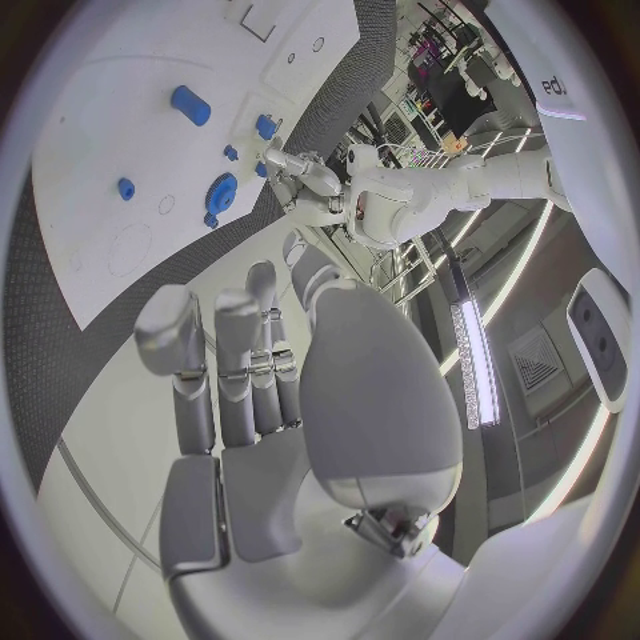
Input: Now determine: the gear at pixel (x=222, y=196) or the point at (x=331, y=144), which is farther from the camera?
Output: The point at (x=331, y=144), it's more distant.
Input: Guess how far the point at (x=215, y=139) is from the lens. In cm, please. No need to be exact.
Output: Somewhere near 16 cm.
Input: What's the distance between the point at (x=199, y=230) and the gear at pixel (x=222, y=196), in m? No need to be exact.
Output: About 0.07 m, straight-line.
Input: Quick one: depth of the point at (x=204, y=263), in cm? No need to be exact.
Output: It's 38 cm away.
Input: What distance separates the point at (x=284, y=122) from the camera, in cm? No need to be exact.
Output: The depth is 24 cm.
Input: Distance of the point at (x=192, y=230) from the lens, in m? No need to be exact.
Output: 0.25 m or so.
